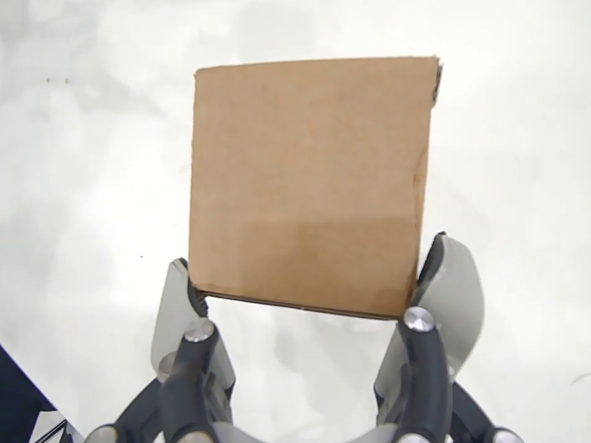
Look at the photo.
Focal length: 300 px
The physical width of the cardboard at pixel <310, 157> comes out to 8 centimeters.
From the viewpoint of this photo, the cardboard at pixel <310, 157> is 9 centimeters away.
